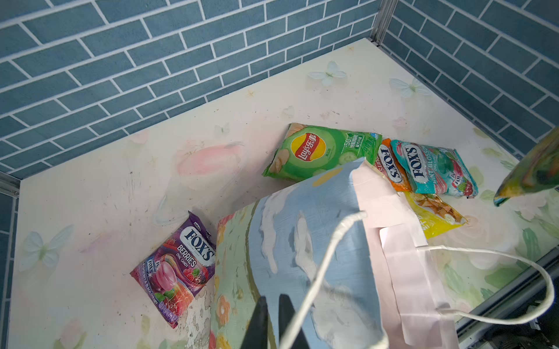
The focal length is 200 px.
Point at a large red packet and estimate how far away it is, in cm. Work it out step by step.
Location: (177, 269)
Opposite edges: (159, 247), (201, 288)
Apparent size = √((201 − 159)² + (288 − 247)²) = 59 px
True size ≈ 11.8 cm
Distance = focal length × true size ÷ apparent size = 200 × 11.8 ÷ 59 = 40.0 cm
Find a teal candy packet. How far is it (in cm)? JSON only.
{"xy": [435, 169], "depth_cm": 40.1}
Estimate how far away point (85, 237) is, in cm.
43.4
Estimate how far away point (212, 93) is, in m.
0.60
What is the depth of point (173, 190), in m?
0.47
